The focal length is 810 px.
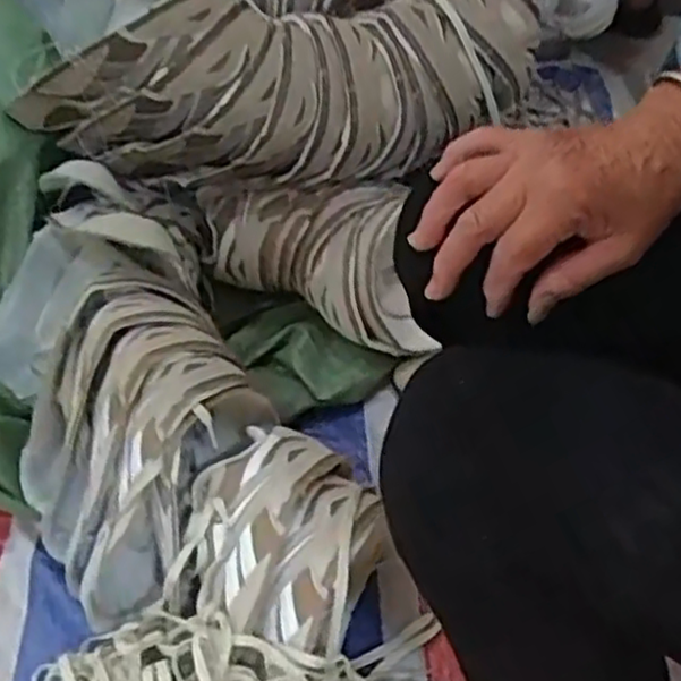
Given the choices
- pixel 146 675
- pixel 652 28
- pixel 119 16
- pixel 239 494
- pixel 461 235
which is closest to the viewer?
pixel 461 235

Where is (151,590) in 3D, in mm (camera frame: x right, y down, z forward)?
(-167, 220, 718)

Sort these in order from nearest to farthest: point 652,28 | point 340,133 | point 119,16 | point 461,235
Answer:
point 461,235, point 340,133, point 119,16, point 652,28

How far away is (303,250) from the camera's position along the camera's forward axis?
83.7cm

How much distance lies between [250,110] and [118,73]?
123 millimetres

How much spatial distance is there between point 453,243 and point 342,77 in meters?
0.365

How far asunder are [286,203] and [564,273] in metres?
0.452

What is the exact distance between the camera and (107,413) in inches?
26.78

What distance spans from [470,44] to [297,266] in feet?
0.932

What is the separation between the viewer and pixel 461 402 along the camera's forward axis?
1.373ft

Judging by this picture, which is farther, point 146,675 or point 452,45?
point 452,45

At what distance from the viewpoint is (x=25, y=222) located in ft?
2.637

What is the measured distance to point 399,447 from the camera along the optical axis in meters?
0.413

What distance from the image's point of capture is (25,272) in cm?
81.7

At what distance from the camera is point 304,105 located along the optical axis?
72.8cm

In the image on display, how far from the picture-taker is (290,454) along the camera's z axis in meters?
0.658

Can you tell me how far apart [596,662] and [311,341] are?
0.485 metres

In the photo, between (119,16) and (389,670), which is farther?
(119,16)

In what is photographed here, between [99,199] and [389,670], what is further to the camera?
[99,199]

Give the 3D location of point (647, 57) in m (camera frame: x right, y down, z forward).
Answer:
(0.483, -0.445, 1.249)

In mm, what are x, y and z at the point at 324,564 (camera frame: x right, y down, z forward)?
(-12, 166, 605)

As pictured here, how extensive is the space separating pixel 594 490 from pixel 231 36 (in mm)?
512

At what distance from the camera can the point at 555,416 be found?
16.98 inches
